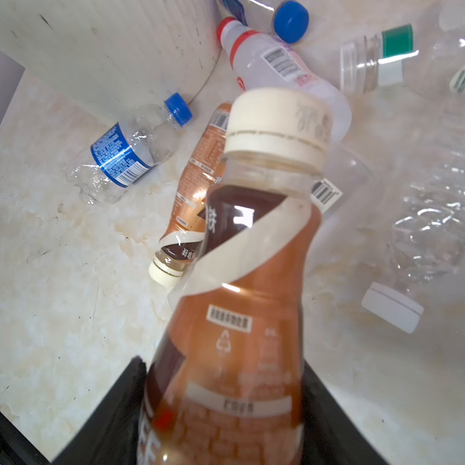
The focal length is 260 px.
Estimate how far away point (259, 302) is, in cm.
6.8
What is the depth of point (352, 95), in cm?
24.4
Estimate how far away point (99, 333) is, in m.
0.29
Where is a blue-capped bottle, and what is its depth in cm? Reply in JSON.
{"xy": [140, 142], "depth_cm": 27.8}
